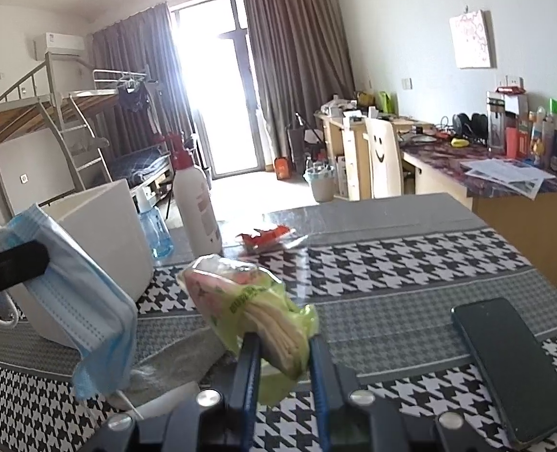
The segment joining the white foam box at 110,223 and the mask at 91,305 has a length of 237 millimeters.
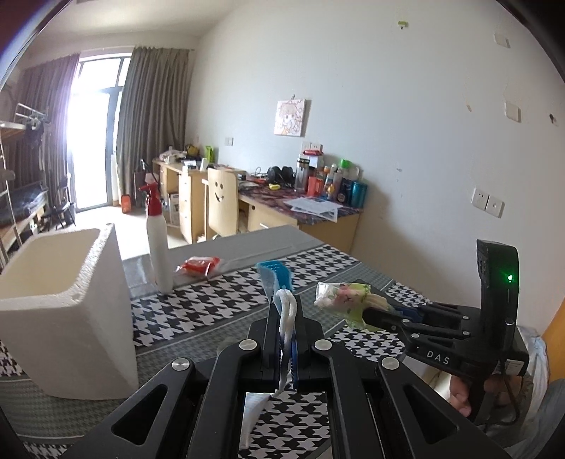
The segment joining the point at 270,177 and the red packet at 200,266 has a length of 1130 millimeters.
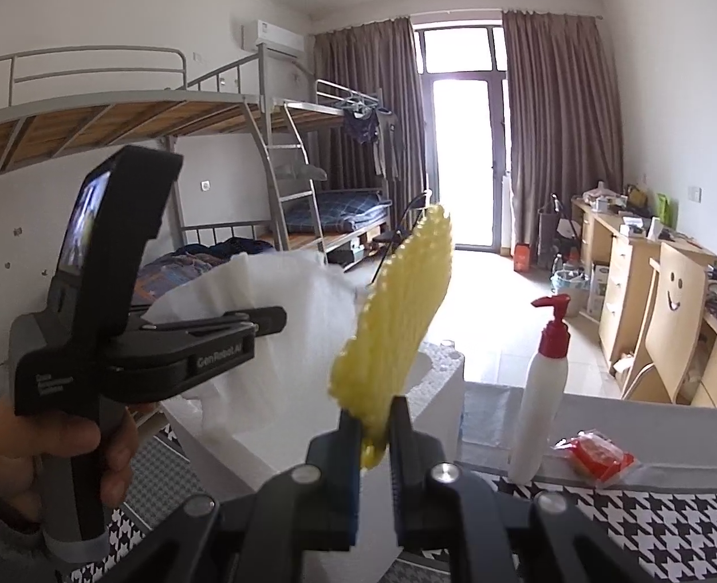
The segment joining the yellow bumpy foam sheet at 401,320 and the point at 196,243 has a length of 2527 millimeters.
